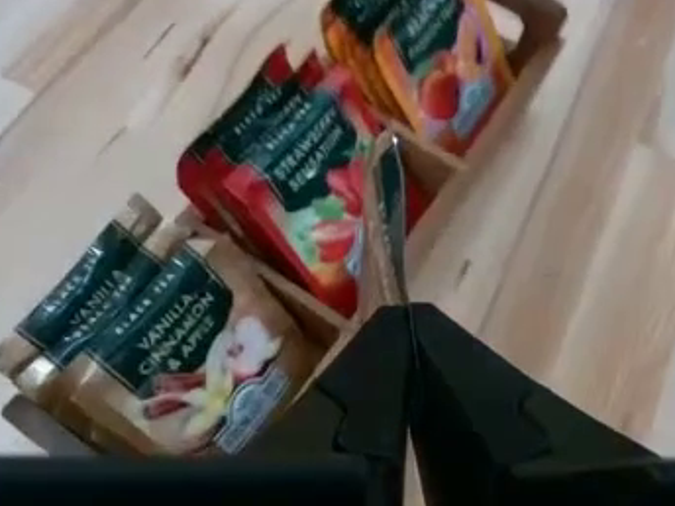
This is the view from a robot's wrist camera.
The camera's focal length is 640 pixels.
Question: Between the point at column 467, row 169 and the point at column 275, row 401, how far is it?
1. 11 cm
2. 7 cm
Answer: 1. 11 cm

Question: From the camera's point of view, is the point at column 222, row 440 or the point at column 8, row 126 farther away?
1. the point at column 222, row 440
2. the point at column 8, row 126
Answer: 2. the point at column 8, row 126

Question: For the point at column 562, row 248 and the point at column 275, row 401, how much farther from the camera is the first?
1. 3 cm
2. 4 cm
3. 6 cm
Answer: 3. 6 cm

Question: What's the depth to the point at column 467, row 169?
1. 12 cm
2. 48 cm
3. 24 cm
Answer: 3. 24 cm

